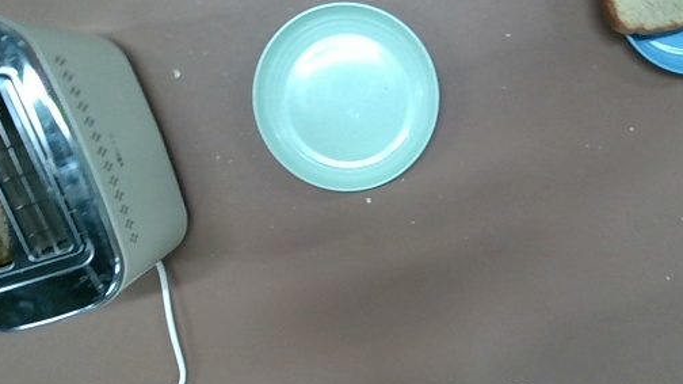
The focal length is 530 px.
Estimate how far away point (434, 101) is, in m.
0.57
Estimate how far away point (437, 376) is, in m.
0.66
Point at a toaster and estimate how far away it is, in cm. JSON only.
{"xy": [49, 111], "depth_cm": 40.5}
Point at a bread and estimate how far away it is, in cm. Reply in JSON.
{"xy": [636, 4], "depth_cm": 53.3}
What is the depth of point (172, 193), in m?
0.56
